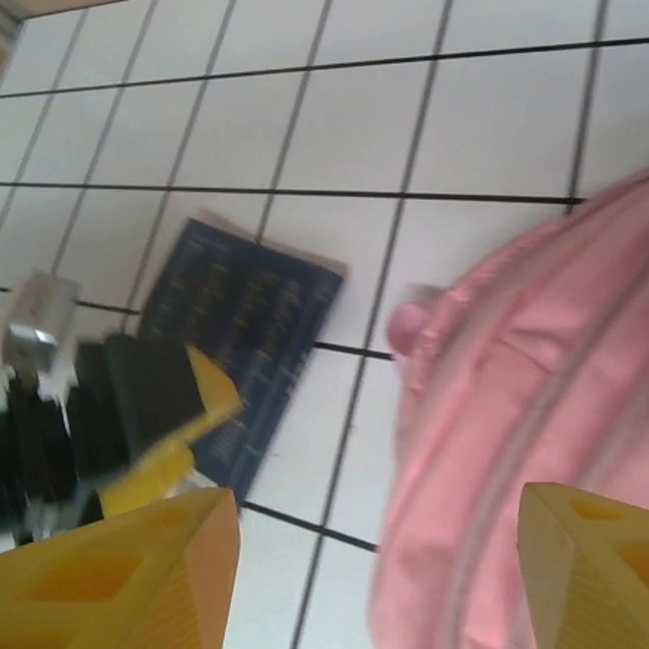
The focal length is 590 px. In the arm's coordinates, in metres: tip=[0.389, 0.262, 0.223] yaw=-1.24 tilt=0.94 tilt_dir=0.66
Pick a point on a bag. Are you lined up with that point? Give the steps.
Bag: at (639, 354)
Going straight down, the gripper lands at: (562, 533)
Offset right in the picture ≈ 0.045 m
Offset up in the picture ≈ 0.050 m
Picture right, in the arm's axes = (cos(yaw), sin(yaw)) = (cos(-1.24), sin(-1.24)) = (0.325, -0.946)
Picture up, in the arm's axes = (-sin(yaw), cos(yaw)) = (0.946, 0.325)
Move = offset right × picture right + offset up × picture up = 0.045 × (0.325, -0.946) + 0.050 × (0.946, 0.325) = (0.062, -0.026) m
Goal = tip + move = (0.389, 0.262) + (0.062, -0.026) = (0.451, 0.236) m
Distance to move = √(0.062² + (-0.026)²) = 0.067 m
Lined up (within 0.02 m)? 0.067 ≥ 0.02, so no
